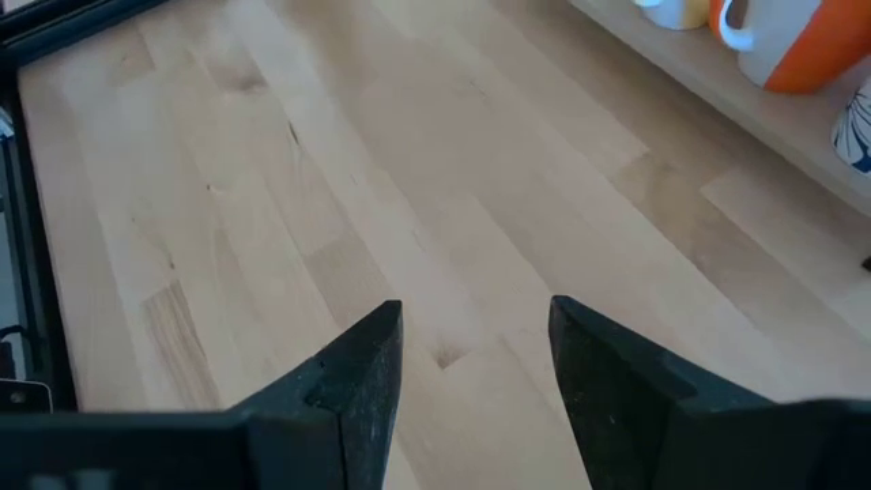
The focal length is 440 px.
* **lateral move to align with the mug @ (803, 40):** Right 21.3 centimetres
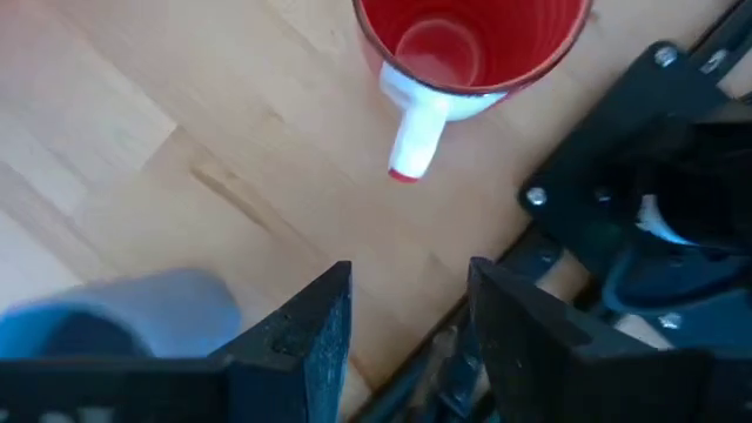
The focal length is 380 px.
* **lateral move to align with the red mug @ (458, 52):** Right 3.9 centimetres
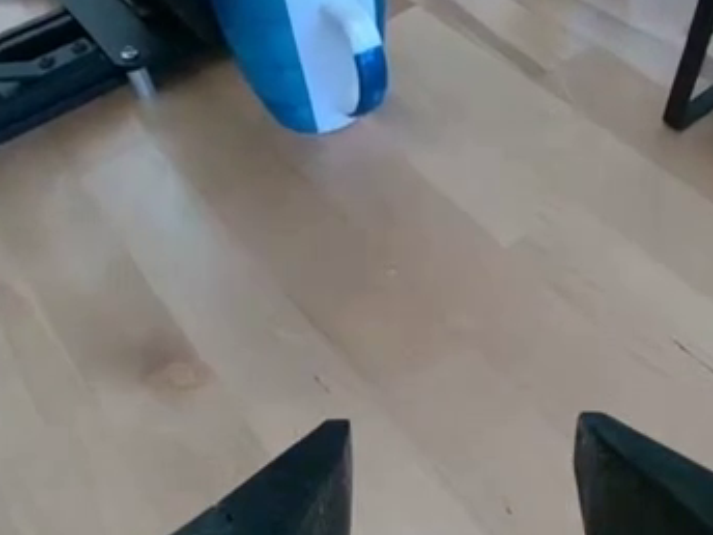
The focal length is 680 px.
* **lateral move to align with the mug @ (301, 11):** Left 5.3 centimetres
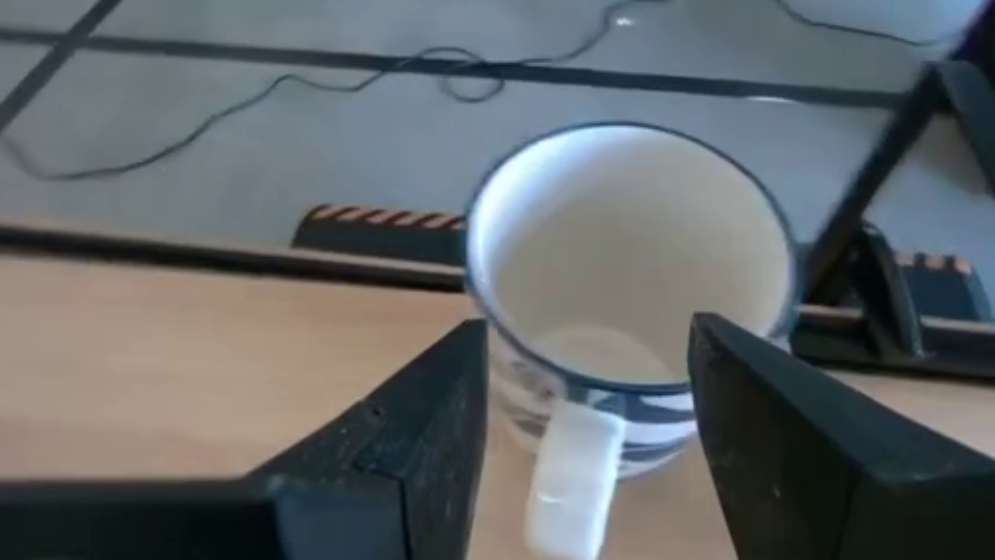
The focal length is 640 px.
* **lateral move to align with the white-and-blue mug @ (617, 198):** Right 1.6 centimetres
